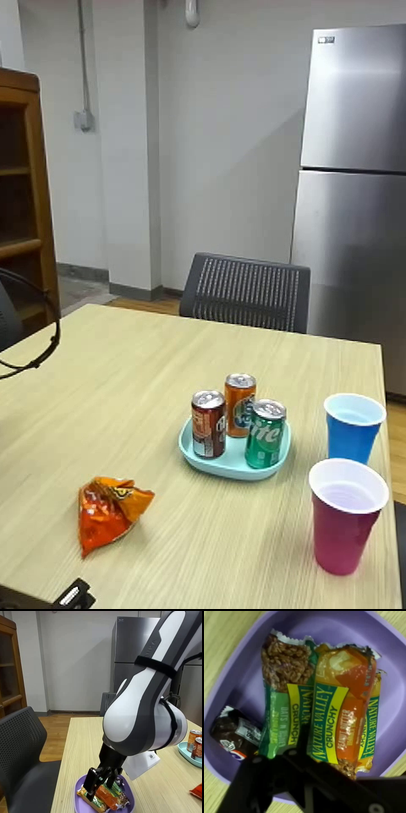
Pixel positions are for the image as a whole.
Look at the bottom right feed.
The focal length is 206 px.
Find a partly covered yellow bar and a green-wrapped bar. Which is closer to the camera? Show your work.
Partly covered yellow bar: at (372, 723), depth ≈ 18.1 cm
Green-wrapped bar: at (278, 714), depth ≈ 14.9 cm
Depths: 14.9 < 18.1
Answer: green-wrapped bar
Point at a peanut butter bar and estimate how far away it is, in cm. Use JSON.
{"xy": [352, 723], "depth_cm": 15.1}
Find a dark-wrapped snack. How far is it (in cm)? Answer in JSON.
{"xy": [234, 731], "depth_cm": 15.4}
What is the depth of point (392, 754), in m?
0.208
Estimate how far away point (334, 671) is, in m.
0.139
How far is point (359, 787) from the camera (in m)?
0.082
